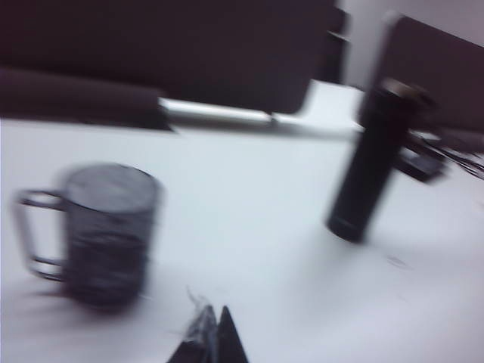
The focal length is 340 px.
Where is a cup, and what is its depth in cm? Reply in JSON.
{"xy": [108, 200], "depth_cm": 31.6}
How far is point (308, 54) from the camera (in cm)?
86.0
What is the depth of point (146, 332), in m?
0.28
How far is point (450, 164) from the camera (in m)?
1.03
